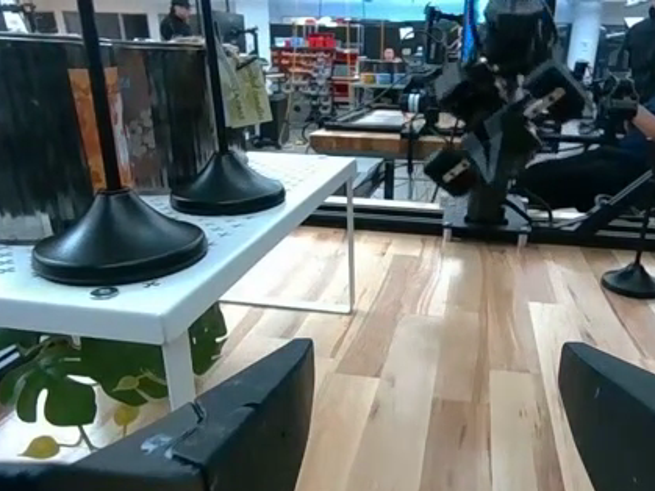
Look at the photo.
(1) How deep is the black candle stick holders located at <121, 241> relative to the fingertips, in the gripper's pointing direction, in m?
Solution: 0.114 m.
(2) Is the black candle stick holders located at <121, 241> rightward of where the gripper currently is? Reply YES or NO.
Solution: NO.
